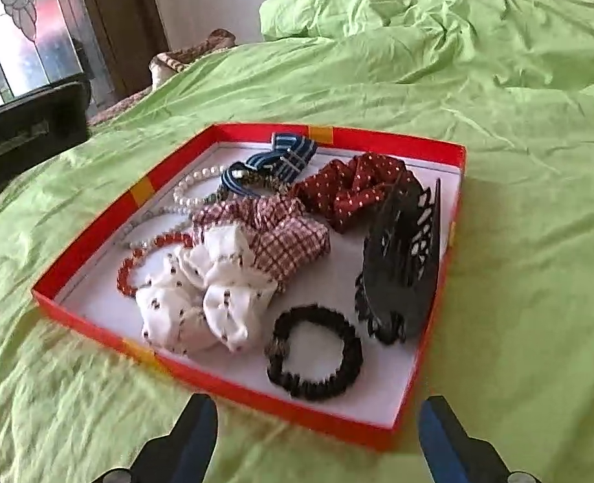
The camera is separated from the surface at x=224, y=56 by 64.5 cm.
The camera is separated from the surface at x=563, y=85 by 45.1 cm.
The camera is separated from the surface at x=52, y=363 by 22.5 cm.
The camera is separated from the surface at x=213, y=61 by 64.2 cm.
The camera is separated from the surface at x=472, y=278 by 24.1 cm.
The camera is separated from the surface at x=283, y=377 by 19.6 cm.
